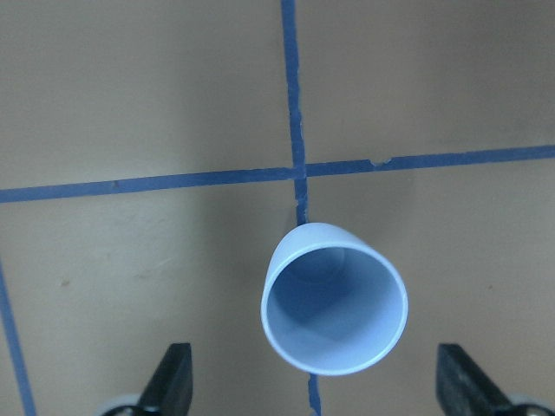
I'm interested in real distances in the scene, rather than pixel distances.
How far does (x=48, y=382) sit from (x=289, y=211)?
0.857ft

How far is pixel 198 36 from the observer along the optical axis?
30.3 cm

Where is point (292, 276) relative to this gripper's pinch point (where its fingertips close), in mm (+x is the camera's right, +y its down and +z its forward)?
(-2, -2, 176)

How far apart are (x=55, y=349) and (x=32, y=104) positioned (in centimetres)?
20.6

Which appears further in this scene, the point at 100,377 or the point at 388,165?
the point at 100,377

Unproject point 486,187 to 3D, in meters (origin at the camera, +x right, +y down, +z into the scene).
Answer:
(0.172, -0.018, 0.334)

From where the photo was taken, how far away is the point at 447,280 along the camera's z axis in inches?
13.73

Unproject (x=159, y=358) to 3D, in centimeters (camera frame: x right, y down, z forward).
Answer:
(-10.5, 13.1, 35.3)

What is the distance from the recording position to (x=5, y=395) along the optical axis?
35.5 centimetres

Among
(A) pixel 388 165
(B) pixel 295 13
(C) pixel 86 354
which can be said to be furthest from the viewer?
(C) pixel 86 354

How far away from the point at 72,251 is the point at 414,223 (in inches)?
11.24

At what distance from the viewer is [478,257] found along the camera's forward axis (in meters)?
0.346

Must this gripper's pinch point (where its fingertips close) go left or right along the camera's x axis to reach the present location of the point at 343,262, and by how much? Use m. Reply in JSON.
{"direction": "right", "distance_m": 0.041}

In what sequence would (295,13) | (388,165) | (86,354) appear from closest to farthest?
(295,13), (388,165), (86,354)

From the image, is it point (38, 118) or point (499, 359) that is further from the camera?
point (499, 359)

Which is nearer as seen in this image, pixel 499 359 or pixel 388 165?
pixel 388 165

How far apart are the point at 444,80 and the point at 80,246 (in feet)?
1.058

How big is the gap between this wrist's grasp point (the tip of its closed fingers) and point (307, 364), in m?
0.073

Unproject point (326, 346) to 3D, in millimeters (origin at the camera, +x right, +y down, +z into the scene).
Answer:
(29, 85, 249)

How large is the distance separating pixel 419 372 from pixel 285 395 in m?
0.123

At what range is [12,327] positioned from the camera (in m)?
0.342

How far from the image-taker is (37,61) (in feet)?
0.990

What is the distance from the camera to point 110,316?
1.128 feet

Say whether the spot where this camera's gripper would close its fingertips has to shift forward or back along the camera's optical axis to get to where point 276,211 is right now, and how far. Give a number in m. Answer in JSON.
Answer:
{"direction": "forward", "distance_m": 0.171}

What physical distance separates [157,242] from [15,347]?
15.8 cm

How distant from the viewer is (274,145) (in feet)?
1.053

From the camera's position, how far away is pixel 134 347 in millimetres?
350
